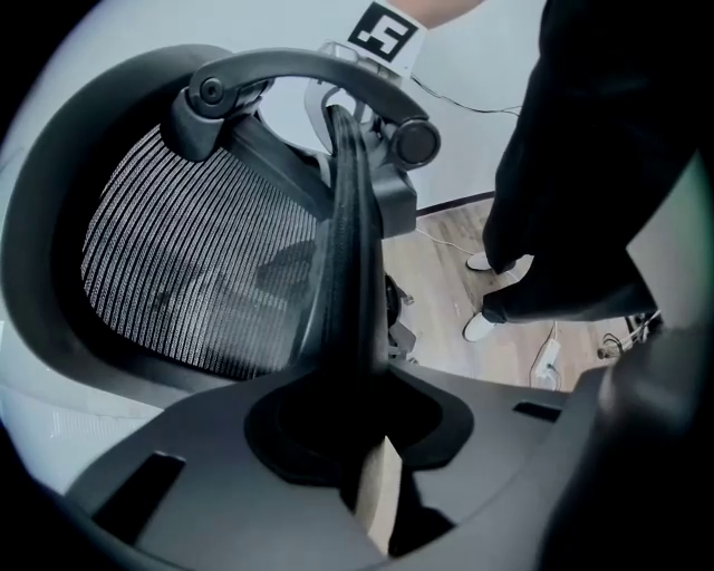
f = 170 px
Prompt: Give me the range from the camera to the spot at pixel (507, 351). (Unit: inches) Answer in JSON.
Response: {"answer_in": 28.4}

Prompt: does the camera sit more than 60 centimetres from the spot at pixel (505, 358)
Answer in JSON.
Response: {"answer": true}

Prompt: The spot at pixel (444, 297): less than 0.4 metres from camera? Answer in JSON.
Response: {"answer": false}

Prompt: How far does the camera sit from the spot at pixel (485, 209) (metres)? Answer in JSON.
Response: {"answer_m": 1.036}

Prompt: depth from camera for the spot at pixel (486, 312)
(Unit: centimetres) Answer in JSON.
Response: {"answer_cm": 75.8}

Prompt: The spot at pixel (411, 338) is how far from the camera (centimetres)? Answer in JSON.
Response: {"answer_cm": 56.5}

